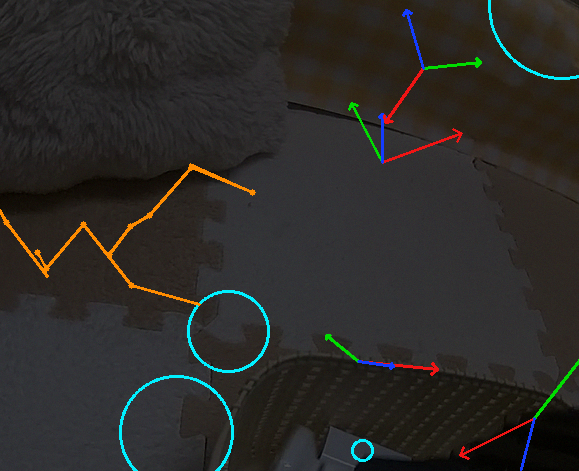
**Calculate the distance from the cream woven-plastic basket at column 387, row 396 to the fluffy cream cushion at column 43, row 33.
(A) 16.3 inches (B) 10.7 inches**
(B)

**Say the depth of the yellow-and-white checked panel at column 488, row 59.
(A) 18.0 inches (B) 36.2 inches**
(A)

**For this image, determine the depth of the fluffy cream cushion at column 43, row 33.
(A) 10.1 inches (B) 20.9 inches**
(A)

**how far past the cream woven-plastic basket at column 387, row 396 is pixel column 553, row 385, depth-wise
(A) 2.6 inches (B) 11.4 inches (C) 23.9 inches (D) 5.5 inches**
(D)

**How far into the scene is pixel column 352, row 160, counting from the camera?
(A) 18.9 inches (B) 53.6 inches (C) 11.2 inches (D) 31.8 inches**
(A)

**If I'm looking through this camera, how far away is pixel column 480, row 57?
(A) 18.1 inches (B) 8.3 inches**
(A)

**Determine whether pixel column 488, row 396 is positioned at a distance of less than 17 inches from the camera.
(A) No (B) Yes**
(B)

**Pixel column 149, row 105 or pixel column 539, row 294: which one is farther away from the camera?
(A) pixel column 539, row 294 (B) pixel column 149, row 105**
(A)

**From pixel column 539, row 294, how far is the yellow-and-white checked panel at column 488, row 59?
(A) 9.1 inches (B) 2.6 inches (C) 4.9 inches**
(A)

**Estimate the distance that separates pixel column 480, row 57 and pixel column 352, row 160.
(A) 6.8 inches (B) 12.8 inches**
(A)

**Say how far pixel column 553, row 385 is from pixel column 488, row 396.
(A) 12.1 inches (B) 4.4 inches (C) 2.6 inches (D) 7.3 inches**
(D)

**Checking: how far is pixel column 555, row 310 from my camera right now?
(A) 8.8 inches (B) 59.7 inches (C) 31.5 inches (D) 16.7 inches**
(D)

